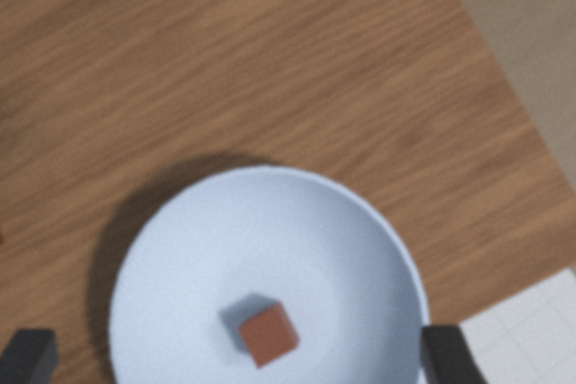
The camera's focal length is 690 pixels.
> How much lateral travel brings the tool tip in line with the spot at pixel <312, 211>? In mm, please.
It's 25 millimeters to the right.
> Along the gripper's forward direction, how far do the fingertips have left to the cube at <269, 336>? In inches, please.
9.4 inches in the pointing direction.
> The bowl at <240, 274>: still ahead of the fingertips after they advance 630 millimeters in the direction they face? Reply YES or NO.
NO.
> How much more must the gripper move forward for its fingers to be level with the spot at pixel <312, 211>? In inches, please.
10.7 inches or so.
